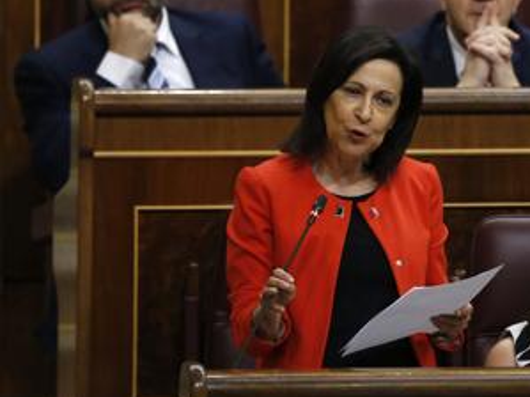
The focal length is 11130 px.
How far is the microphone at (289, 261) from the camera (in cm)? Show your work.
Opposite edges: (321, 195), (242, 358)
True size across the line of sight ≈ 30.8 cm
Size in the image = √((321 - 242)² + (358 - 195)²) = 181 px
Depth = focal length × true size / size in the image = 11130 × 30.8 / 181 = 1893.9 cm
